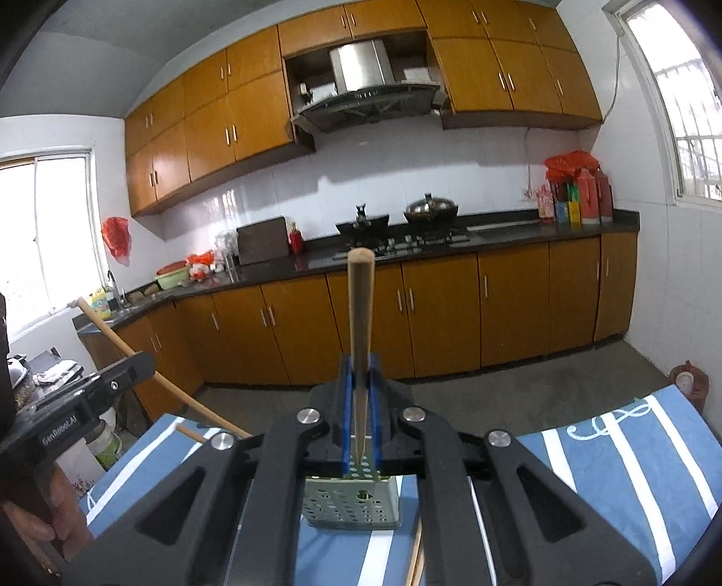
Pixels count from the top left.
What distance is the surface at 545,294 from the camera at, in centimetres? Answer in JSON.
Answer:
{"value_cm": 125}
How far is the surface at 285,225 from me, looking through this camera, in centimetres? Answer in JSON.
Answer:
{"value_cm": 189}
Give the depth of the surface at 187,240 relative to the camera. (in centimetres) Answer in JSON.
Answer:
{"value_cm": 210}
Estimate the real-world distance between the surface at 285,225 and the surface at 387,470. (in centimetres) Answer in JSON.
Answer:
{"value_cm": 197}
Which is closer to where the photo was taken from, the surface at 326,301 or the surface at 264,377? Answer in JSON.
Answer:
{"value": "surface at 326,301"}
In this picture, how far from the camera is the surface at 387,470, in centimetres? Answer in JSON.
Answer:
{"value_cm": 7}
